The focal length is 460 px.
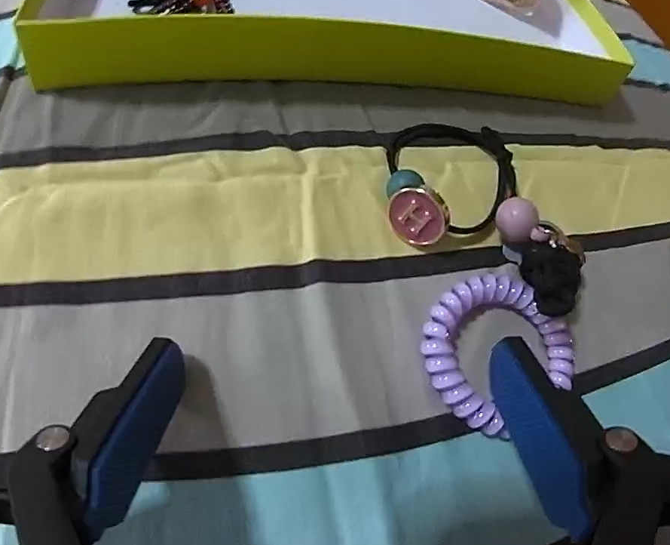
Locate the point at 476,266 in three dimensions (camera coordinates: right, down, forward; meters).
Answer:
(0.048, -0.001, 0.151)

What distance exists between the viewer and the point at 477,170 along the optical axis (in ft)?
0.556

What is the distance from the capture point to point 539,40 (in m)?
0.221

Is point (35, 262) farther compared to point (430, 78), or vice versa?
point (430, 78)

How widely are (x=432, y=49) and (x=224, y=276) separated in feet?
0.376

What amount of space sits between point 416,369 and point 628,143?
0.560ft

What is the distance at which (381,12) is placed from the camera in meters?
0.200

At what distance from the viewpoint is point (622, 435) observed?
0.074 metres

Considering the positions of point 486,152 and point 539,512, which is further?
point 486,152

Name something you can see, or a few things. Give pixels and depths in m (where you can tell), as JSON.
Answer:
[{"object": "black charm tie", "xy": [549, 269]}, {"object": "lime-green tray", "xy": [319, 54], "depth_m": 0.157}, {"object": "purple coil tie", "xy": [463, 356]}]

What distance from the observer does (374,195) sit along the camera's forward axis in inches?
6.12

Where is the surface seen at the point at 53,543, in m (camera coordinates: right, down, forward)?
(-0.042, 0.042, 0.052)

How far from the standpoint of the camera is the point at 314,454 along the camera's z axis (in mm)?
118

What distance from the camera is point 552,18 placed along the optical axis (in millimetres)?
230

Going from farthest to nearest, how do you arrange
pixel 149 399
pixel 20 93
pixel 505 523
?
pixel 20 93, pixel 505 523, pixel 149 399

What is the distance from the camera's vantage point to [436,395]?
0.130 m

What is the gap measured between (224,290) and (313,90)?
0.089 meters

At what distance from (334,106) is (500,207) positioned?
0.073m
